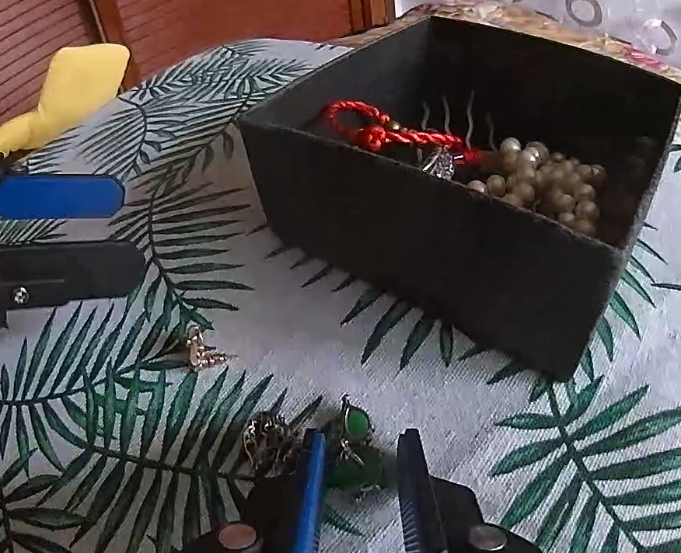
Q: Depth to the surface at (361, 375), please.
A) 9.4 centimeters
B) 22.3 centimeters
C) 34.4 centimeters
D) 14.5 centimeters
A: D)
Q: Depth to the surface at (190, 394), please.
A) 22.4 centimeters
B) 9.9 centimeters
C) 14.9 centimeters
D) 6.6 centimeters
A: C)
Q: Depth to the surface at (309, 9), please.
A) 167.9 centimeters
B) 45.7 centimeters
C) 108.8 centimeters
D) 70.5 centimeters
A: C)
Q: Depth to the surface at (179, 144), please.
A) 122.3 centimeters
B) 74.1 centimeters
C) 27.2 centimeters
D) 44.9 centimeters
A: C)
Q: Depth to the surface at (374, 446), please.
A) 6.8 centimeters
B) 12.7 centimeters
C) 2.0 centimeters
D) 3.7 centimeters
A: B)
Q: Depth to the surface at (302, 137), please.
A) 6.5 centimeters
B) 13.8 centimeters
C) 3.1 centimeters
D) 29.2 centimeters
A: B)
